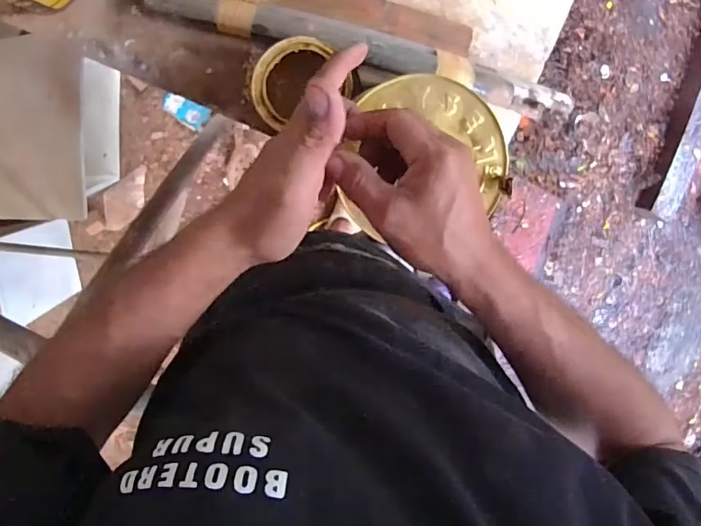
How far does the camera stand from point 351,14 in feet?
1.85

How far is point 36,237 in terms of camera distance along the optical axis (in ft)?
3.83

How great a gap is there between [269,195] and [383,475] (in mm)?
165

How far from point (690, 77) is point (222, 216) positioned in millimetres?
2037

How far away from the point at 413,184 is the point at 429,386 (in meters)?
0.13

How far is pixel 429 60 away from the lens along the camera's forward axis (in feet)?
1.86

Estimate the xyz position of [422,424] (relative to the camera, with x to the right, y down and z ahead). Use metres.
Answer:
(0.037, 0.086, 0.256)

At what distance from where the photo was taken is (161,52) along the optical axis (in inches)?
23.00

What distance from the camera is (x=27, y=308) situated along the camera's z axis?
43.31 inches

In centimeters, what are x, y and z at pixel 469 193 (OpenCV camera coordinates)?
(7.9, -4.5, 32.6)

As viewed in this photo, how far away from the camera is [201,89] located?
0.61 metres

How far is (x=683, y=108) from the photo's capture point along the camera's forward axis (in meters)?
1.58

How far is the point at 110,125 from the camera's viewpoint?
128.9 centimetres

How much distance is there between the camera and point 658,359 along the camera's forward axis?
1.91 meters

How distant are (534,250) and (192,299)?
4.735 feet

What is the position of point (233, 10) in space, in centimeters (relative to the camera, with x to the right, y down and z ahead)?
(-14.0, -29.3, 52.6)
